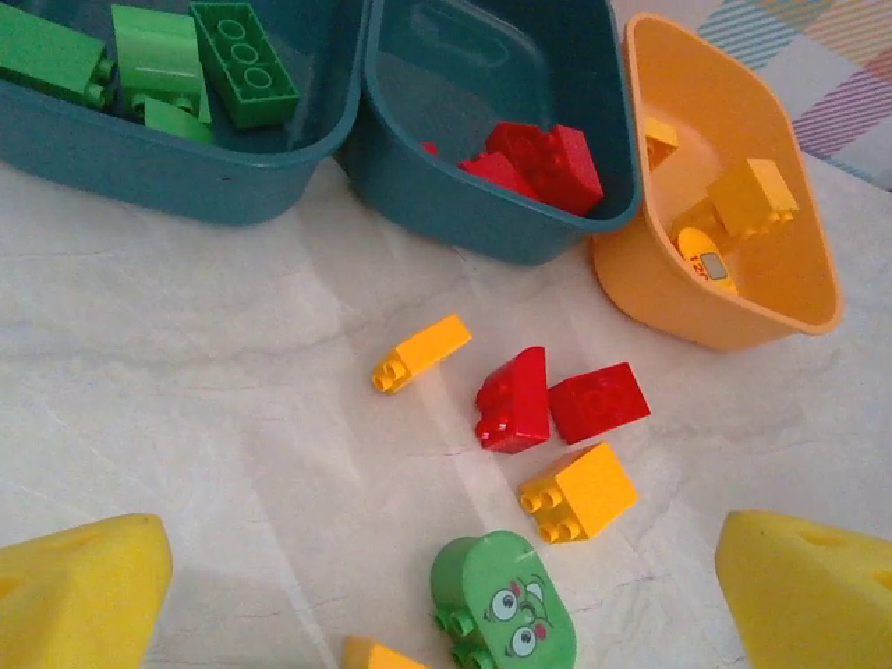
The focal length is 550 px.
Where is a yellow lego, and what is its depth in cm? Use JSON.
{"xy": [428, 347], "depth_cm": 24.5}
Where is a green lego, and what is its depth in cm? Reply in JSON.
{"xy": [503, 613], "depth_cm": 21.1}
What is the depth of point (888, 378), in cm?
46.5
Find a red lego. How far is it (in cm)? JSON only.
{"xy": [593, 403], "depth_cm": 28.3}
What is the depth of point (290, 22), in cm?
33.1
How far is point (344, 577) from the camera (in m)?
0.22
